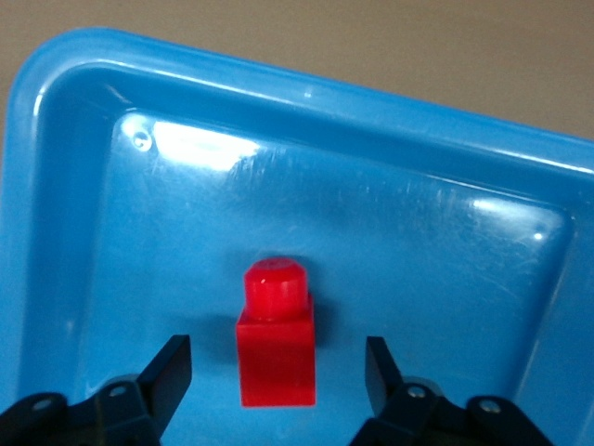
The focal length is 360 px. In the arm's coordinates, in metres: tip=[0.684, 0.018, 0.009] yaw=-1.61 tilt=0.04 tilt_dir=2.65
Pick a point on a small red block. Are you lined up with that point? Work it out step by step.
Small red block: at (276, 325)
Where the gripper would land: (277, 363)
Gap right in the picture ≈ 0.002 m
Gap up in the picture ≈ 0.026 m
Picture right, in the arm's axes = (cos(yaw), sin(yaw)) = (cos(-1.61), sin(-1.61)) = (-0.039, -0.999)
Picture up, in the arm's axes = (-sin(yaw), cos(yaw)) = (0.999, -0.039)
Move = gap right × picture right + gap up × picture up = 0.002 × (-0.039, -0.999) + 0.026 × (0.999, -0.039) = (0.026, -0.003) m
Target = tip + move = (0.684, 0.018) + (0.026, -0.003) = (0.710, 0.015) m
Length of the move = √(0.026² + (-0.003)²) = 0.026 m
Lined up (within 0.02 m)? 0.026 ≥ 0.02, so no
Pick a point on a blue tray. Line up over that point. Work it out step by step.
Blue tray: at (435, 224)
Where the gripper would land: (277, 363)
Gap right in the picture ≈ 0.074 m
Gap up in the picture ≈ 0.062 m
Picture right, in the arm's axes = (cos(yaw), sin(yaw)) = (cos(-1.61), sin(-1.61)) = (-0.039, -0.999)
Picture up, in the arm's axes = (-sin(yaw), cos(yaw)) = (0.999, -0.039)
Move = gap right × picture right + gap up × picture up = 0.074 × (-0.039, -0.999) + 0.062 × (0.999, -0.039) = (0.059, -0.076) m
Target = tip + move = (0.684, 0.018) + (0.059, -0.076) = (0.743, -0.058) m
Length of the move = √(0.059² + (-0.076)²) = 0.096 m
Lined up already (within 0.02 m)? 0.096 ≥ 0.02, so no
